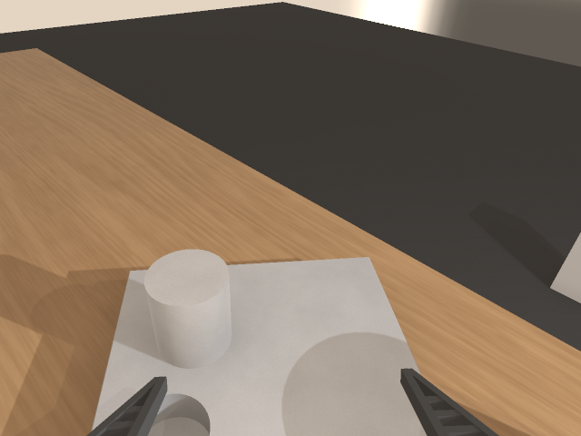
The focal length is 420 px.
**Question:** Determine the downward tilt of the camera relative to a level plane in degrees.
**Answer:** 35

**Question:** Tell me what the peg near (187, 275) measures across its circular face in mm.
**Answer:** 40

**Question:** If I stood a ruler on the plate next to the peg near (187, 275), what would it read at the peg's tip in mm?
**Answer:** 46

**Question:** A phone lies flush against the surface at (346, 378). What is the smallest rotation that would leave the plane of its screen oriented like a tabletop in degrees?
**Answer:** 0

